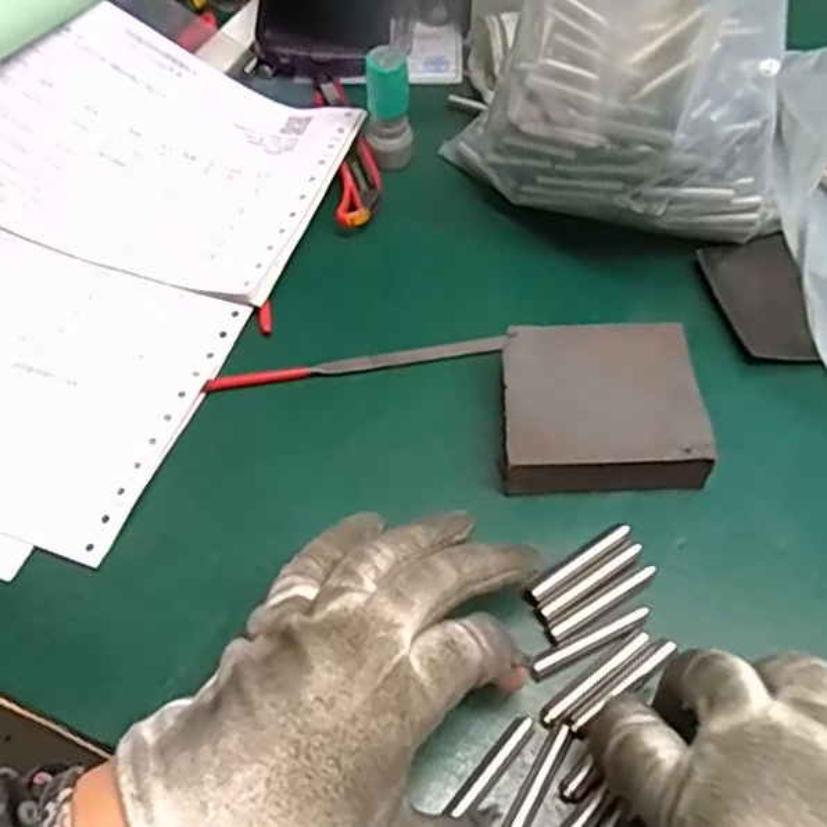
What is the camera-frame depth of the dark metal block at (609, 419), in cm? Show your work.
Edge pixels: (503, 422), (711, 422)
Physical size across the line of sight ≈ 8.6 cm
Size in the image = 711 - 503 = 208 px
Focal length ≈ 830 px
Distance from the camera = focal length * physical size / size in the image = 830 * 8.6 / 208 = 34.3 cm
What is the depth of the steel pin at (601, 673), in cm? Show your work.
Edge pixels: (541, 724), (646, 633)
Physical size across the line of sight ≈ 4.9 cm
Size in the image = sqrt((646 - 541)^2 + (724 - 633)^2) = 139 px
Distance from the camera = focal length * physical size / size in the image = 830 * 4.9 / 139 = 29.3 cm
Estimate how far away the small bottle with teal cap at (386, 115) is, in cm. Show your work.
Edge pixels: (383, 45), (392, 171)
Physical size across the line of sight ≈ 6.5 cm
Size in the image = sqrt((392 - 383)^2 + (171 - 45)^2) = 126 px
Distance from the camera = focal length * physical size / size in the image = 830 * 6.5 / 126 = 42.8 cm
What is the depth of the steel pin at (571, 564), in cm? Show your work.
Edge pixels: (526, 599), (629, 525)
Physical size across the line of sight ≈ 4.8 cm
Size in the image = sqrt((629 - 526)^2 + (599 - 525)^2) = 127 px
Distance from the camera = focal length * physical size / size in the image = 830 * 4.8 / 127 = 31.4 cm
